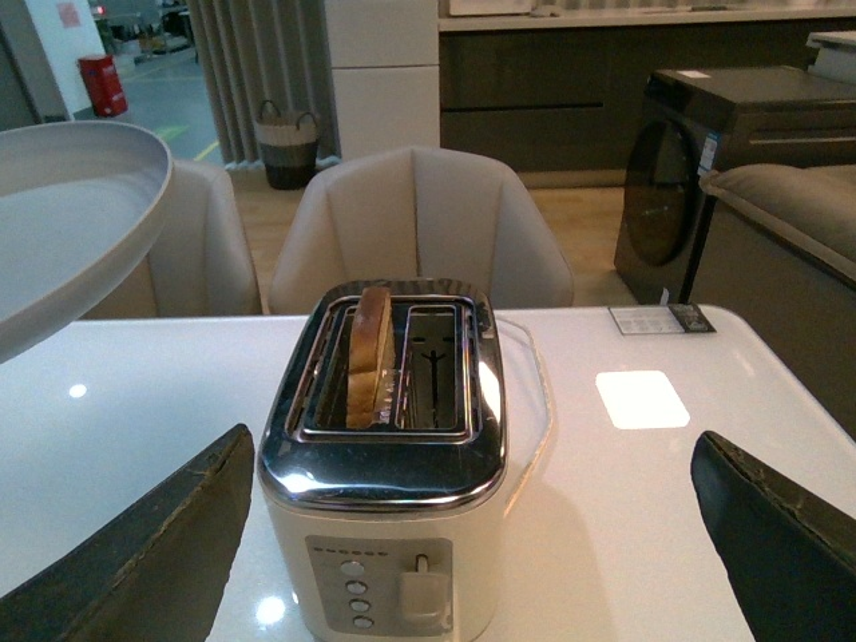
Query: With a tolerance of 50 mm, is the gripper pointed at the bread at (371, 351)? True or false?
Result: false
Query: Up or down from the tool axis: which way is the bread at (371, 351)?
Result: In the gripper frame, pointing straight at the bread at (371, 351) requires the gripper to move down.
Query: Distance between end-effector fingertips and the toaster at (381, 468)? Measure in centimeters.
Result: That's about 20.8 cm.
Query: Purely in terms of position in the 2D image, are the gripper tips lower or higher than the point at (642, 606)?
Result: In the 2D image, the gripper tips appear higher than the point at (642, 606).
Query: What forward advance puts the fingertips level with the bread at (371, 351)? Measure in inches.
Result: Still 8.5 in.
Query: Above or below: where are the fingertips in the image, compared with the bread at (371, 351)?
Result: In the image, the fingertips are below the bread at (371, 351).
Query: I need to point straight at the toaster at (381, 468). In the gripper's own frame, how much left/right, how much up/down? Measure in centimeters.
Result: Move the gripper 3.4 cm to the left and 14.8 cm down.
